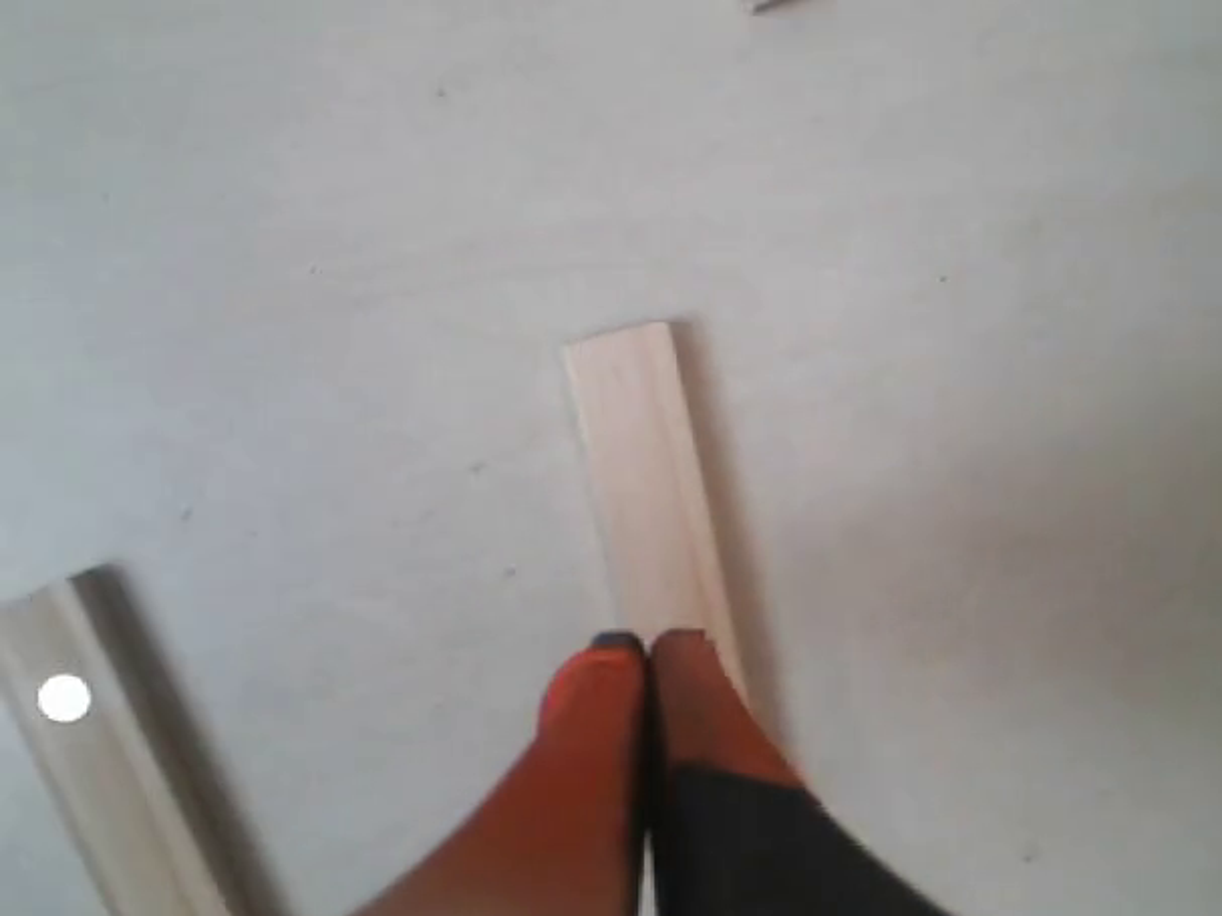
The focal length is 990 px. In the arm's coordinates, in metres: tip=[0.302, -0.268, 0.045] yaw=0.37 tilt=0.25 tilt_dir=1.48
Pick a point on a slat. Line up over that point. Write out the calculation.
Slat: pixel (637, 431)
Spot straight below the gripper: (618, 591)
Gap right in the picture ~ 0.003 m
Gap up in the picture ~ 0.028 m
Picture right, in the arm's axes = (cos(yaw), sin(yaw)) = (cos(0.37), sin(0.37)) = (0.932, 0.362)
Picture up, in the arm's axes = (-sin(yaw), cos(yaw)) = (-0.362, 0.932)
Move = gap right * picture right + gap up * picture up = 0.003 * (0.932, 0.362) + 0.028 * (-0.362, 0.932) = (-0.007, 0.027) m
Goal = tip + move = (0.302, -0.268) + (-0.007, 0.027) = (0.295, -0.241) m
Length of the move = sqrt((-0.007)**2 + 0.027**2) = 0.028 m
Lined up before moving (within 0.02 m)? 0.028 >= 0.02, so no
